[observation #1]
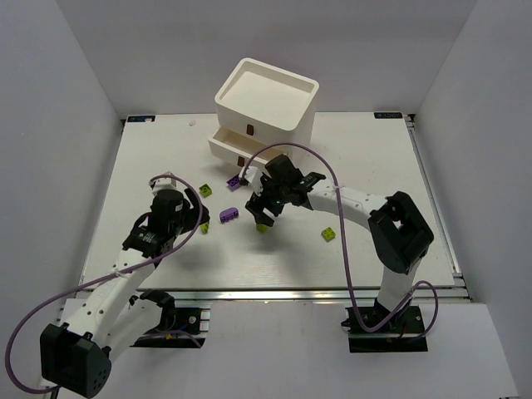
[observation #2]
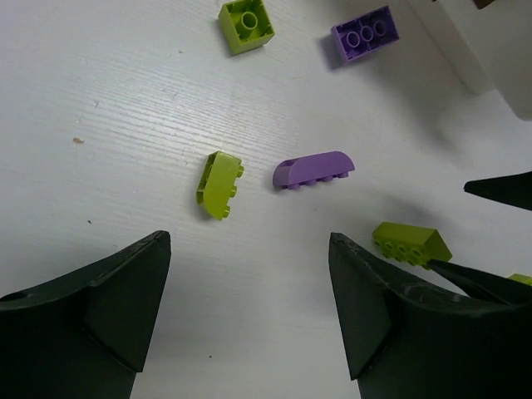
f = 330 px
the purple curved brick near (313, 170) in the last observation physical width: 0.023 metres.
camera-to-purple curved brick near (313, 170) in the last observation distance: 0.261 metres.
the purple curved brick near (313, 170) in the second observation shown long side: 0.068 metres.
